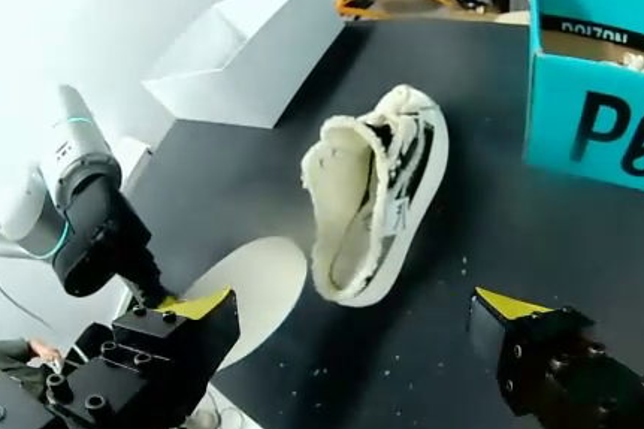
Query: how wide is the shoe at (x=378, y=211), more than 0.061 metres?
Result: Yes.
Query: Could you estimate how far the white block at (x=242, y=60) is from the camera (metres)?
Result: The depth is 0.430 metres.
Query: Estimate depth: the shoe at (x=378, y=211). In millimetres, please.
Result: Around 263 millimetres.
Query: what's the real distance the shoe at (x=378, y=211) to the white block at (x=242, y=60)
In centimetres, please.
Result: Straight line: 32.9 centimetres.
